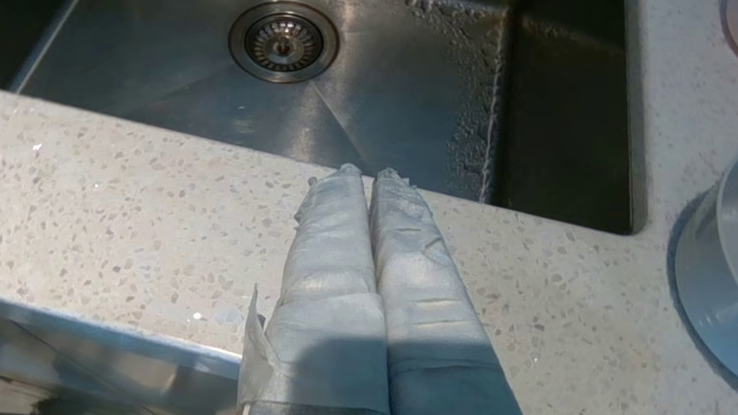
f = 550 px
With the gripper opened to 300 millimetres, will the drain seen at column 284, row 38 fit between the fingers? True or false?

True

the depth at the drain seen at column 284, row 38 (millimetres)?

593 millimetres

